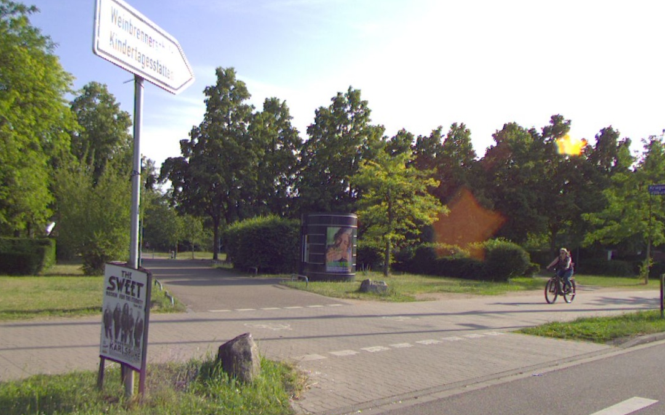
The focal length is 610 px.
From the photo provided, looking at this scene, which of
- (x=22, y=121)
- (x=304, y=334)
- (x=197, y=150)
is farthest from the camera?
(x=197, y=150)

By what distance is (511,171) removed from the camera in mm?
50864

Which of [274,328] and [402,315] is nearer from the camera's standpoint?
[274,328]

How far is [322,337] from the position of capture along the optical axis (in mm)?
9756

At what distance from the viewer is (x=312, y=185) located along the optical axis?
45.8 m

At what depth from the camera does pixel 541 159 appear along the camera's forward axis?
51.8 meters

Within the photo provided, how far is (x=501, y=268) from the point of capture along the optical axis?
3347 cm

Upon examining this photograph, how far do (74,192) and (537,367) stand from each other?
761 inches

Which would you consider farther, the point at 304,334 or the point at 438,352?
the point at 304,334

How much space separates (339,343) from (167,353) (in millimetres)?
2854

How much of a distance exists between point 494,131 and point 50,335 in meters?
50.8

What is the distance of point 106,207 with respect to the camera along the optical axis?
23.9 meters

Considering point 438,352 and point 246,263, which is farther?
point 246,263

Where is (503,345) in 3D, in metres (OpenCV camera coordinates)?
(2.78, 2.19, 10.25)

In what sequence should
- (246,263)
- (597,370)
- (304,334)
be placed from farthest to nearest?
(246,263) > (304,334) > (597,370)

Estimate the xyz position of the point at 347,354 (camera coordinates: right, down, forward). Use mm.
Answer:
(207, 1970, 8446)

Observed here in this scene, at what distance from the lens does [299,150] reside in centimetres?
5377

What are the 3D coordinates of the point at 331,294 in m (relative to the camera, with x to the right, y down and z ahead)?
(-0.05, 2.39, 17.33)

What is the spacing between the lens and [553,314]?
15.4 m

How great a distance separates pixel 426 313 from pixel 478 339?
10.5ft

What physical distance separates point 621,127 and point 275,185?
31560 millimetres

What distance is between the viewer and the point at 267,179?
45.5 metres

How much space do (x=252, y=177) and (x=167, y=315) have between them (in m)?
36.3
